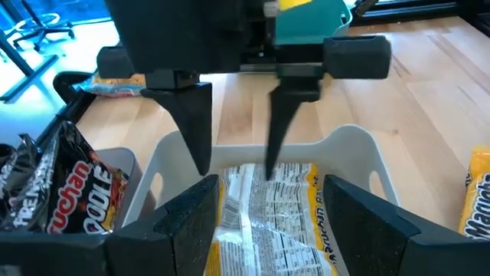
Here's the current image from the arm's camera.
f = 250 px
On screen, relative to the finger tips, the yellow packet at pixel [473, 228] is lower.
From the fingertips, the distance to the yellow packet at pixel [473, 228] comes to 20.3 centimeters.
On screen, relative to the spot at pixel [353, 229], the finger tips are higher.
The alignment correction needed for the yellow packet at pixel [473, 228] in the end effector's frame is 17.4 centimeters right and 8.0 centimeters down.
